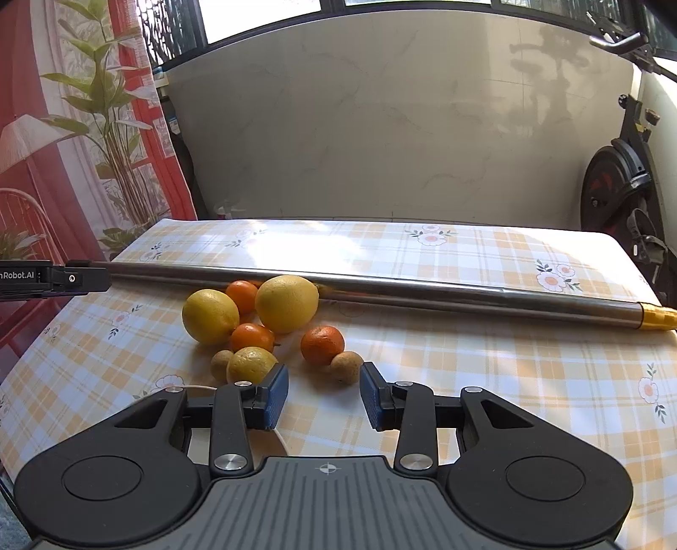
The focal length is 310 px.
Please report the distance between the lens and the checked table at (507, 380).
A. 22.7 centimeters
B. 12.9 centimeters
A
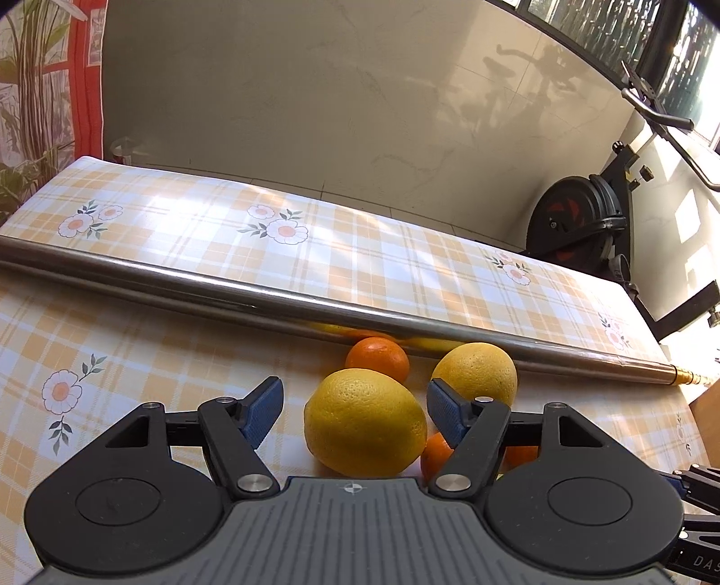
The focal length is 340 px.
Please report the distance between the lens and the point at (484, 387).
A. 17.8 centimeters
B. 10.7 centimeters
A
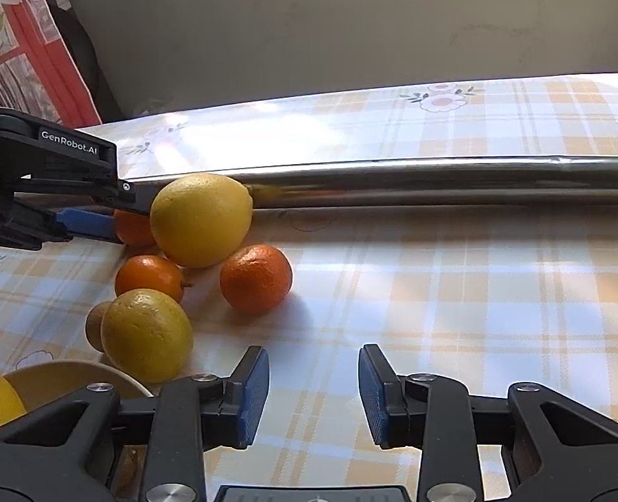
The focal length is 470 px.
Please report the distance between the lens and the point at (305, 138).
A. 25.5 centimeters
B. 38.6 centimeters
B
